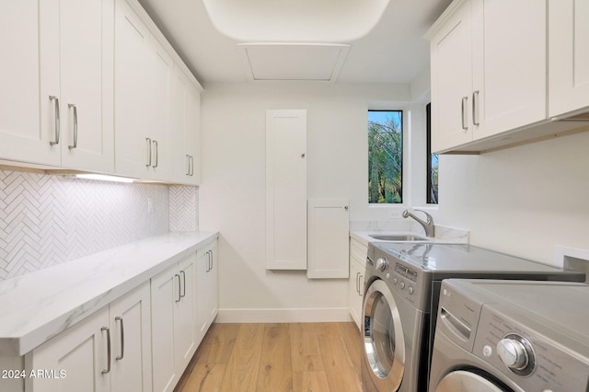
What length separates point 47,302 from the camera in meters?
0.87

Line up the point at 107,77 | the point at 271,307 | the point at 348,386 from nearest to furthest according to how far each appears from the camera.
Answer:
the point at 107,77 < the point at 348,386 < the point at 271,307

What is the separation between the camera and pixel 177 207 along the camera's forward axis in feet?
8.83

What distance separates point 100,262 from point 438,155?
8.10ft

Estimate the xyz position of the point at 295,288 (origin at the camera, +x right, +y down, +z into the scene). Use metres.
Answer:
(0.01, 0.92, 2.73)

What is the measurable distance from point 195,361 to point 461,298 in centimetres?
200

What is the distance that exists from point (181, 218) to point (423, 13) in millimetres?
2541

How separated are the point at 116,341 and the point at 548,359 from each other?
1.32 metres

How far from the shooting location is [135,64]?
1536mm

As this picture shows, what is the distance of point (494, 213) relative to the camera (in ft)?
5.24

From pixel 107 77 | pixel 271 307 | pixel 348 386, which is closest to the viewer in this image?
pixel 107 77

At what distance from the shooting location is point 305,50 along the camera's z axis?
2115 mm

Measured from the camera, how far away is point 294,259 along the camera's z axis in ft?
8.78

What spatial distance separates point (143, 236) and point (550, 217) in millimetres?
2554

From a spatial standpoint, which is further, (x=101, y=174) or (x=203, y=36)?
(x=203, y=36)

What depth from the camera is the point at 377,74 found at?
2.59 m

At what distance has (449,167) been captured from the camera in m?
2.05

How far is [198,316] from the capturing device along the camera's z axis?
82.1 inches

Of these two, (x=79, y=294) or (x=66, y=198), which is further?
(x=66, y=198)

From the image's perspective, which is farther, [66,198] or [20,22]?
[66,198]

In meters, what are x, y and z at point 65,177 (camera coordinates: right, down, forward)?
(-1.19, -0.10, 1.43)

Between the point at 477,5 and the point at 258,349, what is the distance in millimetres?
2613

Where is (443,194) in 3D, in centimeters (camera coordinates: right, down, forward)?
(116, -1, 214)
